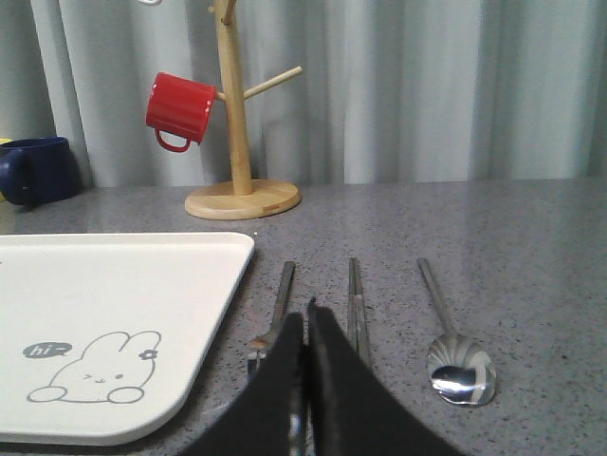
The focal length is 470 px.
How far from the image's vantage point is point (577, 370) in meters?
0.273

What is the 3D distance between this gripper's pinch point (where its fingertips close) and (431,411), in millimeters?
163

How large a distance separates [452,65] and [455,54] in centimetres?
1.3

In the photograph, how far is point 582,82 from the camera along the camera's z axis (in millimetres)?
603

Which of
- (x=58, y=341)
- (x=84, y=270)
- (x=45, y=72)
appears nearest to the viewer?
(x=58, y=341)

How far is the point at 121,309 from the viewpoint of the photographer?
36.0cm

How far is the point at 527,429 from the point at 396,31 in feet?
1.690

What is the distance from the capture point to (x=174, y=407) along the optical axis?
243mm

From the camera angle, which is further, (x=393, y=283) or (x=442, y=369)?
(x=393, y=283)

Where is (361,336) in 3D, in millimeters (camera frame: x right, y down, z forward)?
(41, 80, 313)

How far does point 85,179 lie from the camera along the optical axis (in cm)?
71.7

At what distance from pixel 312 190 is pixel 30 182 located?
37.3cm

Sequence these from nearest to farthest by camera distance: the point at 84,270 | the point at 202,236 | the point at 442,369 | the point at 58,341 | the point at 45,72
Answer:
the point at 442,369 < the point at 58,341 < the point at 84,270 < the point at 202,236 < the point at 45,72

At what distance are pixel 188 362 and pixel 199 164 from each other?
1.484ft

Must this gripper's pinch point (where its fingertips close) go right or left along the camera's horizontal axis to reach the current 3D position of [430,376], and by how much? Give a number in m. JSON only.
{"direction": "right", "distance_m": 0.072}

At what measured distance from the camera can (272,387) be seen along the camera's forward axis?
79 millimetres

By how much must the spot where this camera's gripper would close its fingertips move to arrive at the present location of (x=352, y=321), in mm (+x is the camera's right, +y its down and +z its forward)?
(34, 42, 215)

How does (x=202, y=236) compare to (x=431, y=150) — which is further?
(x=431, y=150)

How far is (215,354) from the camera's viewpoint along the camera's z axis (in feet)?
0.992

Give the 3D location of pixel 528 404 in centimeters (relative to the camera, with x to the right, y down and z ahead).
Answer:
(12.1, 9.9, 25.0)

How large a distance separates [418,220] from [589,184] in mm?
272

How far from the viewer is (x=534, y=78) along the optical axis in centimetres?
61.6

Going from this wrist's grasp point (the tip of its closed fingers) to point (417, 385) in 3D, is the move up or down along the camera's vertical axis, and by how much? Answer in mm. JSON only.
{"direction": "down", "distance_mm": 64}

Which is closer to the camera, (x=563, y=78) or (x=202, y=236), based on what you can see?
(x=202, y=236)

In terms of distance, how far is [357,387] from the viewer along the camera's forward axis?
0.079 meters

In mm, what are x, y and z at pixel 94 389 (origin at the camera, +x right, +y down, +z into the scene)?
(-120, 100, 275)

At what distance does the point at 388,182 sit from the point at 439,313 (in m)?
0.358
